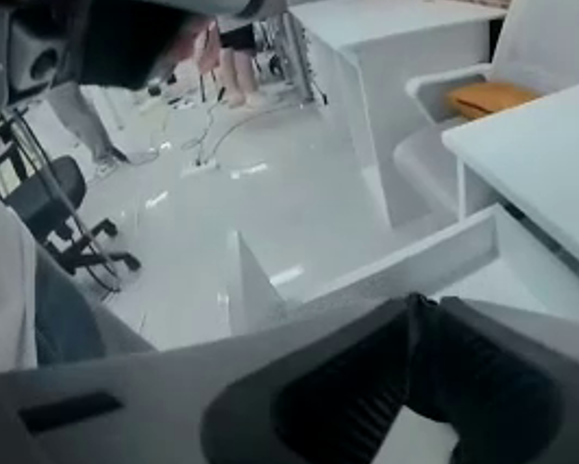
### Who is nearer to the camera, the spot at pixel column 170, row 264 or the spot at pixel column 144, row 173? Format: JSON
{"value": "spot at pixel column 170, row 264"}

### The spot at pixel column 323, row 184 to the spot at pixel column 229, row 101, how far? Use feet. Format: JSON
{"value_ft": 5.6}

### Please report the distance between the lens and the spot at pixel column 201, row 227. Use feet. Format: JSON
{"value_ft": 5.5}

